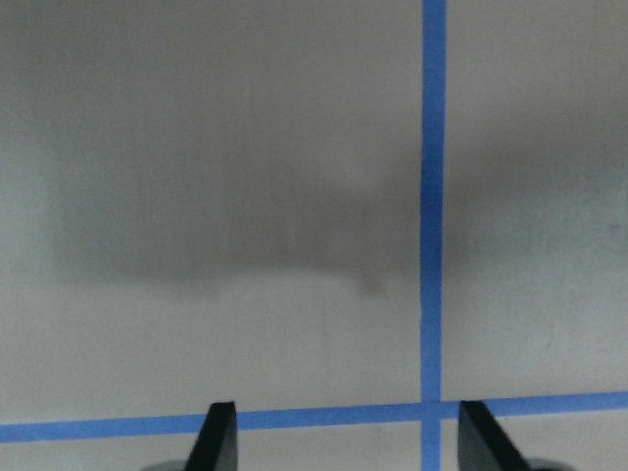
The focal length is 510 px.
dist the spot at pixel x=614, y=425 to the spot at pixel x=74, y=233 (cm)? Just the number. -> 27.9
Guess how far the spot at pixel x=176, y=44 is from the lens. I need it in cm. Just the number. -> 21.1
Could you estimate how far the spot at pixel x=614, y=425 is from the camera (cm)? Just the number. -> 25.9
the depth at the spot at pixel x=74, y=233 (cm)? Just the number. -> 22.8
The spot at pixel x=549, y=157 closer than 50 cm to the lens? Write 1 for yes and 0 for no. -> 1
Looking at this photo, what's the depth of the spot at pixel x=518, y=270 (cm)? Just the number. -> 23.8
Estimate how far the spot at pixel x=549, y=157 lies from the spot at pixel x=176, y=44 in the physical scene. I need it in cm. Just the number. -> 16.8
